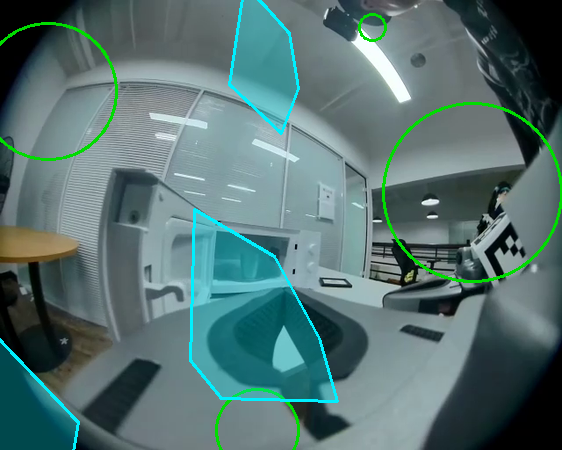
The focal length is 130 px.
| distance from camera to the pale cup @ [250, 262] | 0.47 metres. |
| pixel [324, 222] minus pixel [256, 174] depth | 0.47 metres. |
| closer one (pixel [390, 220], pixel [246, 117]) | Pixel [246, 117]. |
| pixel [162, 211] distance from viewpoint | 0.07 metres. |
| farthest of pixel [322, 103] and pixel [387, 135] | Pixel [387, 135]. |
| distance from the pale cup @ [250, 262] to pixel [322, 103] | 2.60 metres. |
